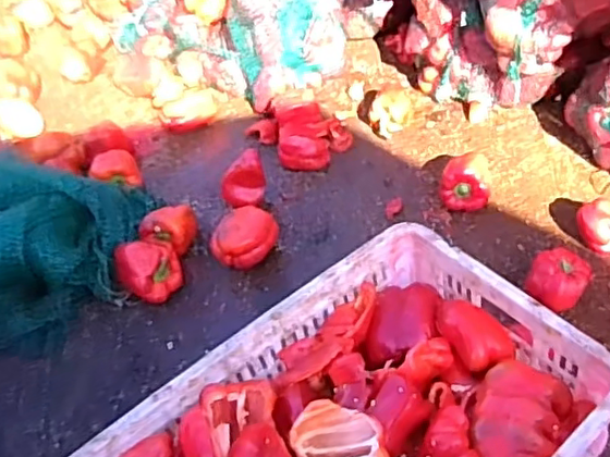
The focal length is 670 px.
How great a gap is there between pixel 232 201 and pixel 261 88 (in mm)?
331

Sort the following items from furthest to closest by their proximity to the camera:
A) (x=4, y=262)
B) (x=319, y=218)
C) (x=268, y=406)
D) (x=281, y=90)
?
(x=281, y=90) > (x=319, y=218) > (x=4, y=262) > (x=268, y=406)

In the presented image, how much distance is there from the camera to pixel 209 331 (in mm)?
1160

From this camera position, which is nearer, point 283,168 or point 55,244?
point 55,244

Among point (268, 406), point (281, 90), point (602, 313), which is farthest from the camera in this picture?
point (281, 90)

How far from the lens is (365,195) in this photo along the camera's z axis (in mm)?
1327

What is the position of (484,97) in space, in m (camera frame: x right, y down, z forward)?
(0.393, -0.285, 1.434)

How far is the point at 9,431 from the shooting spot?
1087 millimetres

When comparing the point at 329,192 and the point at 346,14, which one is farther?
the point at 346,14

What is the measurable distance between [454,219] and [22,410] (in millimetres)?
801

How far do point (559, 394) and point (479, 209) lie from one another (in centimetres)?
59.6

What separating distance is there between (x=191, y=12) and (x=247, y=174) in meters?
0.591

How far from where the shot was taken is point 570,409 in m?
0.688

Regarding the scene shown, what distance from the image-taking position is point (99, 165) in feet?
4.670

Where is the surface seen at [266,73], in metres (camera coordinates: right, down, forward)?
(-0.077, -0.339, 1.533)

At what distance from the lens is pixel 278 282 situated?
3.990 ft

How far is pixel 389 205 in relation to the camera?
4.224 feet

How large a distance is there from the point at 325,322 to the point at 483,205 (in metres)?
0.532

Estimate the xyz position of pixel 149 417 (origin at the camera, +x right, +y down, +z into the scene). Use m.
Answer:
(-0.163, 0.204, 0.735)

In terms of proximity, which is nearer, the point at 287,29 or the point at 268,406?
the point at 268,406

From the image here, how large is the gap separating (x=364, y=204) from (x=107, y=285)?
1.620ft

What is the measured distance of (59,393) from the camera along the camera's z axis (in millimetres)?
1129

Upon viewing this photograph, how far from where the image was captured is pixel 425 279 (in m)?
0.885
